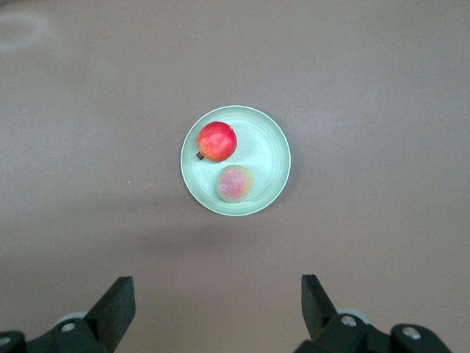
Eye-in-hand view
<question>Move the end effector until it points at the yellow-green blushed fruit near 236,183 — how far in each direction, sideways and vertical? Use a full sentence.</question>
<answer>To line the gripper up with the yellow-green blushed fruit near 236,183, it should move 0.013m right and 0.004m up.</answer>
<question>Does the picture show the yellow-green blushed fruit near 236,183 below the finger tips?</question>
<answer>No.</answer>
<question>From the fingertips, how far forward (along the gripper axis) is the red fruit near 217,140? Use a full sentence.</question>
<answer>Depth-wise, along the approach, the red fruit near 217,140 lies in front of the fingers by 0.386m.</answer>
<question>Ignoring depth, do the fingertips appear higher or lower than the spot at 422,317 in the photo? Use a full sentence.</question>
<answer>The fingertips are higher in the photo.</answer>
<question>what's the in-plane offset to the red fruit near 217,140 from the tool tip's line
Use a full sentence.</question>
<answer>In the wrist camera view, aligning the jaws with the red fruit near 217,140 takes a move of 0.022m left and 0.085m up.</answer>
